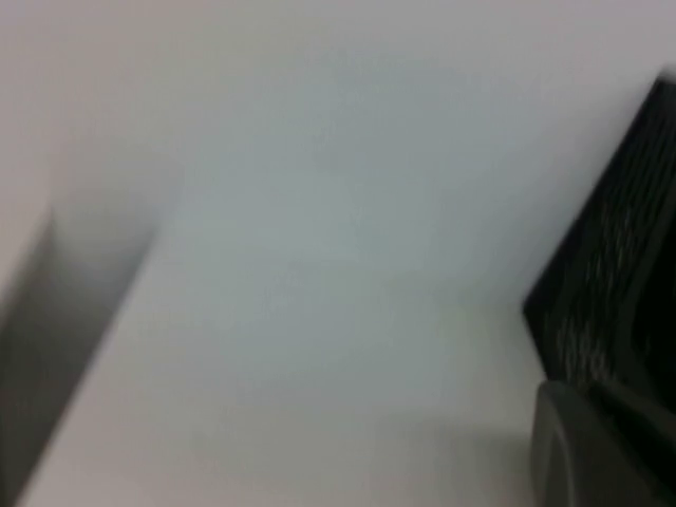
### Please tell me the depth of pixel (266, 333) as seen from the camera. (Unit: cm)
Pixel (266, 333) appears at a camera distance of 57.1 centimetres.

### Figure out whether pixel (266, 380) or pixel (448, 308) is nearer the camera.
Of the two, pixel (448, 308) and pixel (266, 380), the one nearest the camera is pixel (266, 380).

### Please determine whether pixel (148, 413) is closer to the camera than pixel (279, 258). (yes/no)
yes

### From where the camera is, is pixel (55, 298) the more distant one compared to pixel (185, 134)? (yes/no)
yes

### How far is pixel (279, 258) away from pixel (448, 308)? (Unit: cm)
The straight-line distance between pixel (279, 258) and pixel (448, 308) is 19.9 centimetres.

